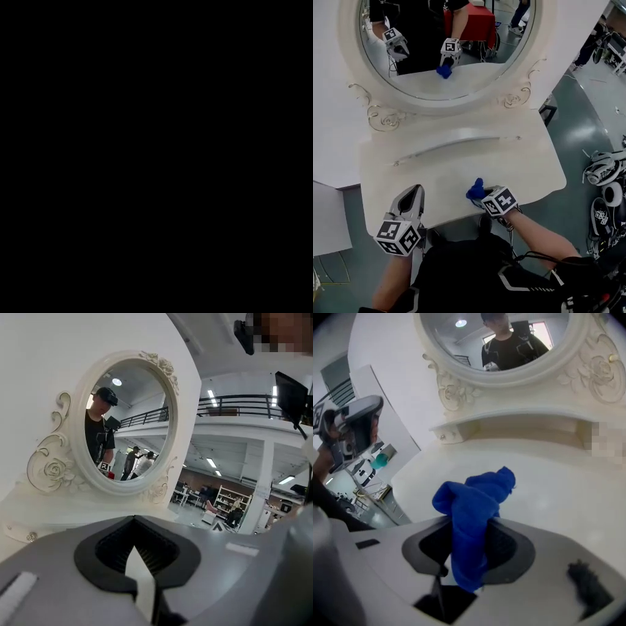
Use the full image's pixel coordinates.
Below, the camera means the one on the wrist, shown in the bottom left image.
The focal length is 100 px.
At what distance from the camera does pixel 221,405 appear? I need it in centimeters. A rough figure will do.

Around 254 cm.

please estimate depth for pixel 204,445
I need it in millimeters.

Estimated at 3624 mm.

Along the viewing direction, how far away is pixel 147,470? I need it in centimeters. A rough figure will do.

56 cm from the camera.

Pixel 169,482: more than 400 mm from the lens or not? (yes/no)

Yes.

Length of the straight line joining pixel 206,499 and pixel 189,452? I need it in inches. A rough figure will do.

That's roughly 109 in.

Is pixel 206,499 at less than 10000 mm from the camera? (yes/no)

Yes.

